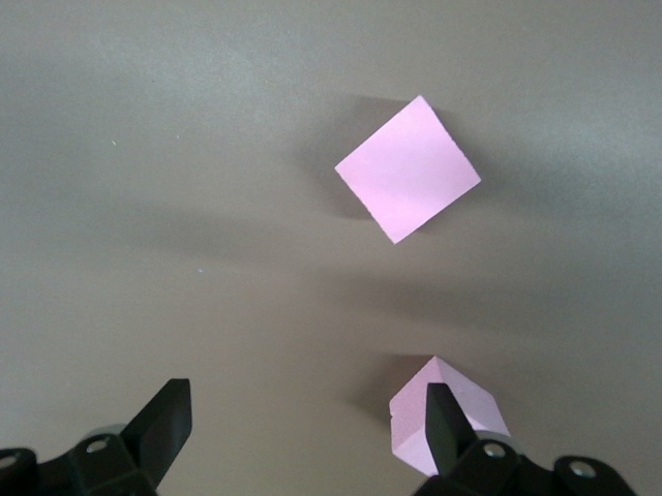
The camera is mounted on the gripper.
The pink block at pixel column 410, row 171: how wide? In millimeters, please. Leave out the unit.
60
